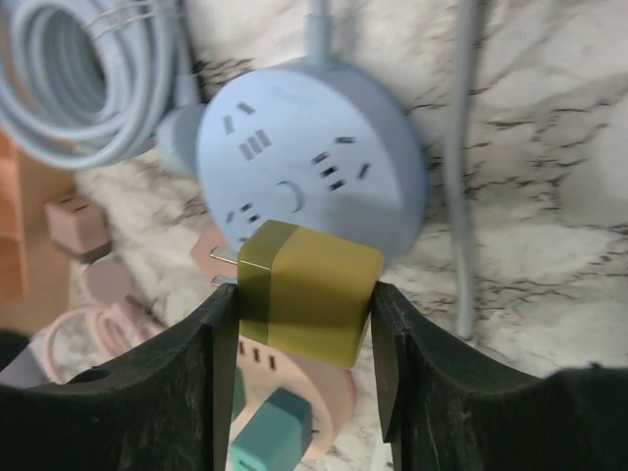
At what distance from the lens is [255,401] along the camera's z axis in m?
0.284

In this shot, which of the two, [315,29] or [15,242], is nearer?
[315,29]

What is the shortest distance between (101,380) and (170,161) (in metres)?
0.160

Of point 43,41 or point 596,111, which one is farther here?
point 43,41

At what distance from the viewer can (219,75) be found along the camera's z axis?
8.51 inches

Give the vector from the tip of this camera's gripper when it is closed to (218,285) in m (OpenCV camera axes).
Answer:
(-0.054, 0.009, 0.100)

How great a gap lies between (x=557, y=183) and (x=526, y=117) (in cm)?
2.7

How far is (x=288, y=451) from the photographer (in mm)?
236

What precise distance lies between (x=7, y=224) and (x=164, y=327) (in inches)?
5.91

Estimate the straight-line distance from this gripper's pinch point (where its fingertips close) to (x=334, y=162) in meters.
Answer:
0.052

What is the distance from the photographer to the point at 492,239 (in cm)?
17.7

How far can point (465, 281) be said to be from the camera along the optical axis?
184 millimetres

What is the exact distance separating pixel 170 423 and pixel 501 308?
0.523 ft

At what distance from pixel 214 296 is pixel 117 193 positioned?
0.228 meters

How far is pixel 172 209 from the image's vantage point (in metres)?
0.289

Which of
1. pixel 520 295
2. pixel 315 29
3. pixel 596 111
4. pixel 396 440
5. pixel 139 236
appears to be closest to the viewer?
pixel 396 440

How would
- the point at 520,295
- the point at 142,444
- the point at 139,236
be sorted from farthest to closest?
the point at 139,236
the point at 520,295
the point at 142,444

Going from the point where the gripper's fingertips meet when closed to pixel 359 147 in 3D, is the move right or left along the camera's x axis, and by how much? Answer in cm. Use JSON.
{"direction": "right", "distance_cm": 1.9}

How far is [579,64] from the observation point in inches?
5.29

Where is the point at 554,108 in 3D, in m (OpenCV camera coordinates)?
(0.083, -0.044, 0.144)

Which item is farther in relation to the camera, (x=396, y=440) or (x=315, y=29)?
(x=315, y=29)

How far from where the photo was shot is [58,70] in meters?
0.239

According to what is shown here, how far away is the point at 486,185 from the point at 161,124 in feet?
0.500

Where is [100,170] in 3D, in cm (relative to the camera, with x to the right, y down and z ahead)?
(-15.6, -4.8, 31.5)

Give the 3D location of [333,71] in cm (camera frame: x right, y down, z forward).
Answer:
(0.8, -6.4, 16.5)

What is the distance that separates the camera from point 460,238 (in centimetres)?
17.9

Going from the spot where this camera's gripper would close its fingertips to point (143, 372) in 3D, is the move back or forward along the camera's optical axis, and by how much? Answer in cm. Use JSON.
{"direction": "back", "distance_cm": 7.6}
